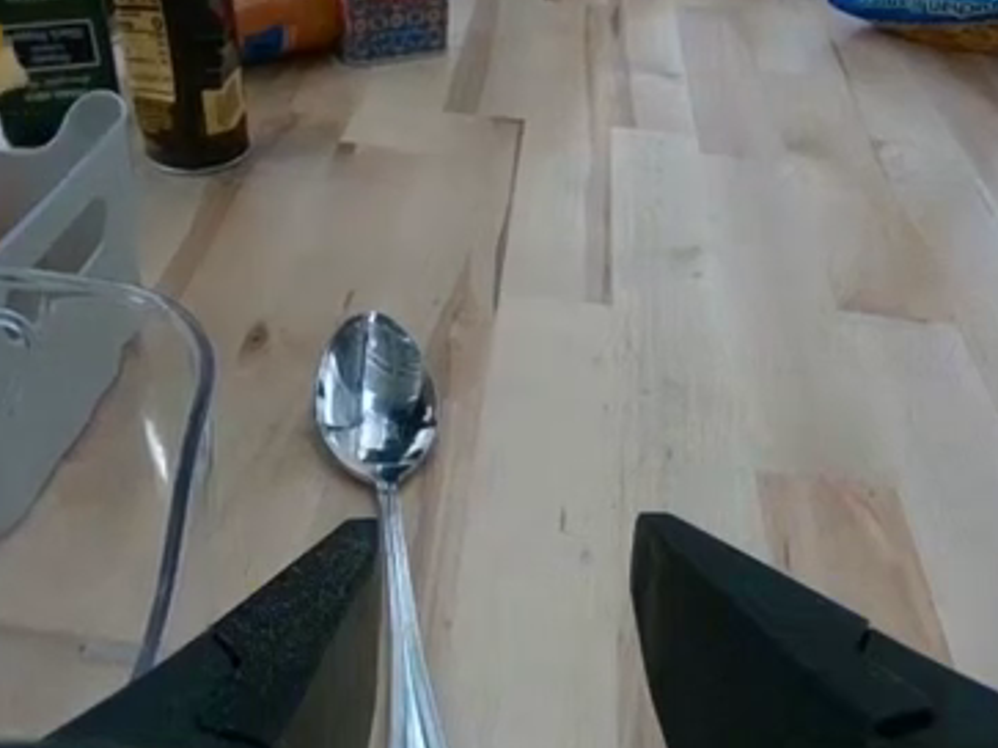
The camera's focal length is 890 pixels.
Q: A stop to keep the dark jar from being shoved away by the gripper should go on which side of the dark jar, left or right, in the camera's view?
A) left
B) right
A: A
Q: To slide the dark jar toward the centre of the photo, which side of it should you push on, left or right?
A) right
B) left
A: B
